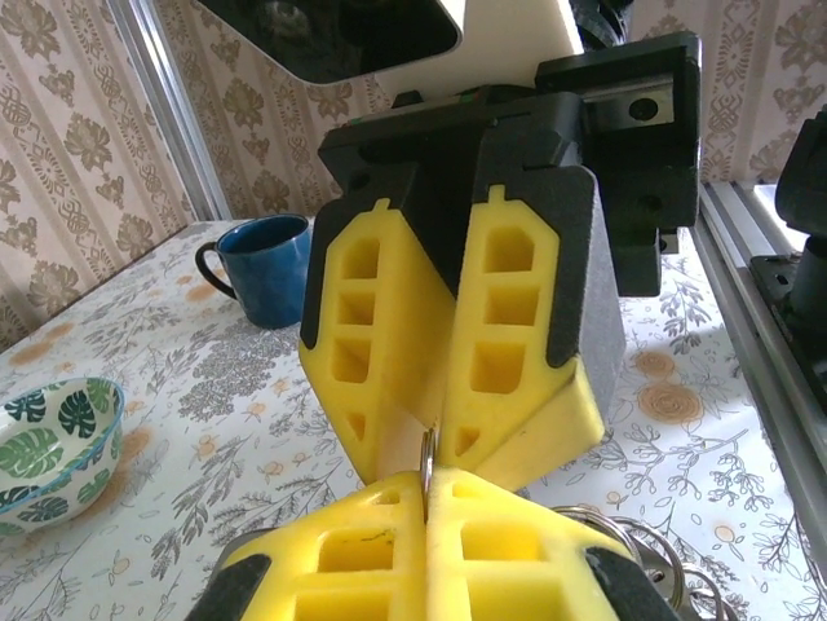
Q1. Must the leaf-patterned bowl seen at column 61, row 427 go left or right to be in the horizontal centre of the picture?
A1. right

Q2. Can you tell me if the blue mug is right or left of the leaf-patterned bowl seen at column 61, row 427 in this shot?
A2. right

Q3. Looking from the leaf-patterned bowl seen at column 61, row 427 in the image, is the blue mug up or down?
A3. up

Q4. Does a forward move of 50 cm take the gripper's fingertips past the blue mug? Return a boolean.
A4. true

